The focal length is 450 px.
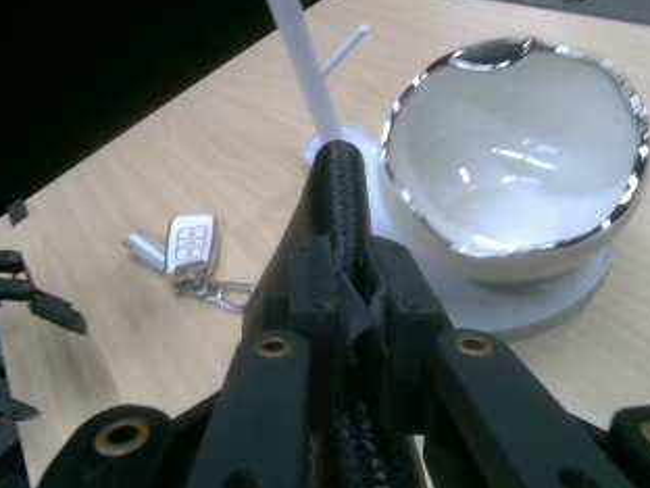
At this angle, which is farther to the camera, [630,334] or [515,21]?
[515,21]

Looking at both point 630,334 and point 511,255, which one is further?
point 630,334

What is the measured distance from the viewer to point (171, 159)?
1.559 feet

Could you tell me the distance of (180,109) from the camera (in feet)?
1.760

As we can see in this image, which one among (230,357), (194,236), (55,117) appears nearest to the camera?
(230,357)

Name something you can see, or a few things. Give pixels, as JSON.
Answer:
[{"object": "bowl", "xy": [517, 149]}]

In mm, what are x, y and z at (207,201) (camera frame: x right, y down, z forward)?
(-110, -40, 417)

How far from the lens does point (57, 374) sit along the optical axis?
1.115ft

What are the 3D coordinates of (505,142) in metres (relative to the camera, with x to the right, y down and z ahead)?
(0.105, -0.059, 0.269)

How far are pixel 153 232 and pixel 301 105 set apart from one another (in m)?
0.198

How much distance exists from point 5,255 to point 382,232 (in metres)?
0.254

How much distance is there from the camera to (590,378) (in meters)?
0.242

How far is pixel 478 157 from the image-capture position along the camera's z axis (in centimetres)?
27.4

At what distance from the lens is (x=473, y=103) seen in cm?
25.8

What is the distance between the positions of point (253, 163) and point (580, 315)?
29.6cm

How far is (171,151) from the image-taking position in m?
0.485

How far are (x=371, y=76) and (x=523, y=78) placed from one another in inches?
9.52

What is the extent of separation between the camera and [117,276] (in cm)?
38.8
